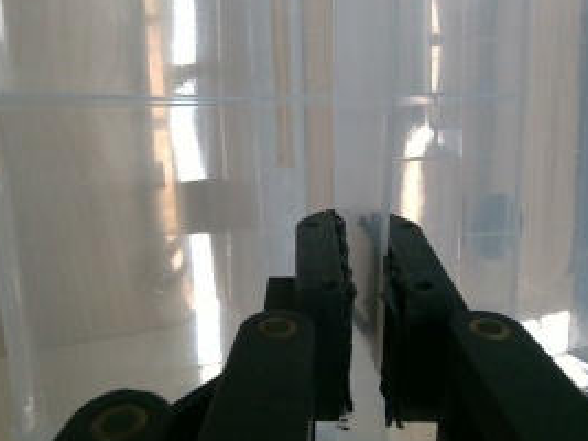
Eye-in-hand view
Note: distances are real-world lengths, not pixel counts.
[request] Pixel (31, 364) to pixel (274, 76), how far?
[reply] Approximately 19 centimeters.
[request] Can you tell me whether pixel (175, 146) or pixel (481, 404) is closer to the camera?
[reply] Pixel (481, 404).
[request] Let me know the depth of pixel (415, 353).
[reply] Approximately 8 centimeters.
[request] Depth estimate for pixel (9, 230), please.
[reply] Approximately 23 centimeters.
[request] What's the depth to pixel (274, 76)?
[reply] Approximately 25 centimeters.
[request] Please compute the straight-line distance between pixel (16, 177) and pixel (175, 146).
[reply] Approximately 7 centimeters.
